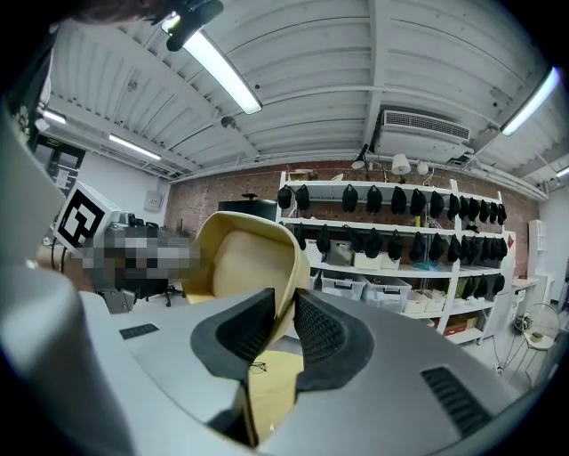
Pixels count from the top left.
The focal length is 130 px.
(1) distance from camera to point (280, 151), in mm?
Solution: 2530 millimetres
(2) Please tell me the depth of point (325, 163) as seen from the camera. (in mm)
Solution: 2037 millimetres
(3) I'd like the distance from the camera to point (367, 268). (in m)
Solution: 1.081 metres
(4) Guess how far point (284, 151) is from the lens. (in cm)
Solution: 251.6 centimetres
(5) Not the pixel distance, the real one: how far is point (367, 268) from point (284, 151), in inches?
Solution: 97.0 inches
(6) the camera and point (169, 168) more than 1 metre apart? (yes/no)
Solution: Yes
